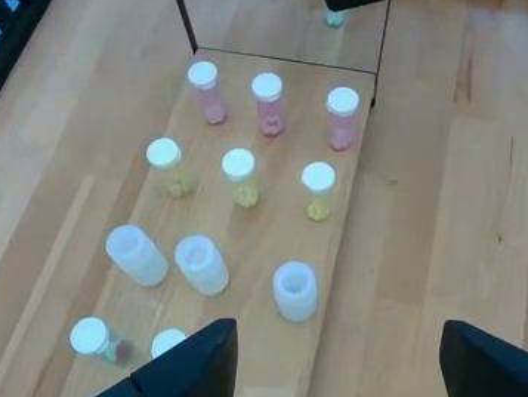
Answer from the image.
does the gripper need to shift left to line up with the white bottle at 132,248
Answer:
yep
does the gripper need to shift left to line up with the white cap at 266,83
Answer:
yep
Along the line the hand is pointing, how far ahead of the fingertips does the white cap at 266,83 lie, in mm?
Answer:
356 mm more.
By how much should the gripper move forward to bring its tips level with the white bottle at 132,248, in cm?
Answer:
Approx. 25.6 cm.
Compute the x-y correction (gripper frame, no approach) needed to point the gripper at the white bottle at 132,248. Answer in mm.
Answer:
Move the gripper 138 mm left and 59 mm down.
